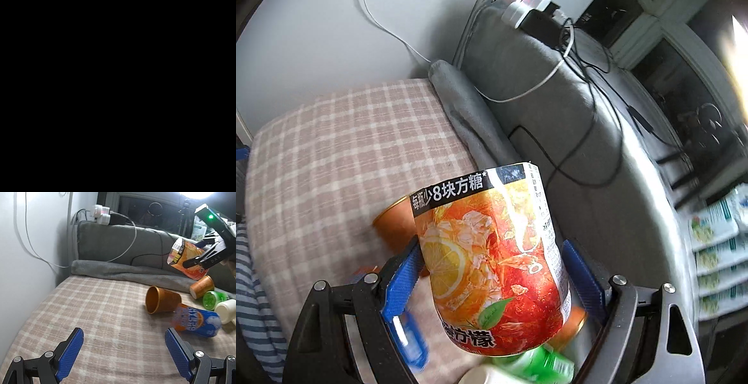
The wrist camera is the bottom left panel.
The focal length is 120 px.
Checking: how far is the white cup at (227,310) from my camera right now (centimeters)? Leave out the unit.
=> 25.0
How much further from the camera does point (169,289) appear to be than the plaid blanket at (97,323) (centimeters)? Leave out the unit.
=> 17.3
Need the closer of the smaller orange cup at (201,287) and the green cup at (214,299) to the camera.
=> green cup
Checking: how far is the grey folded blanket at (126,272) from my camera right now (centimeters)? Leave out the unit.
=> 45.3
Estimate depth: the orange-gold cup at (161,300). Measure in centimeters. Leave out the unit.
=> 27.4
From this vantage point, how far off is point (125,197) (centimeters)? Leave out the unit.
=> 96.7
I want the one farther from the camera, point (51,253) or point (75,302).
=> point (51,253)
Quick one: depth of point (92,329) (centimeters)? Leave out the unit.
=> 24.7
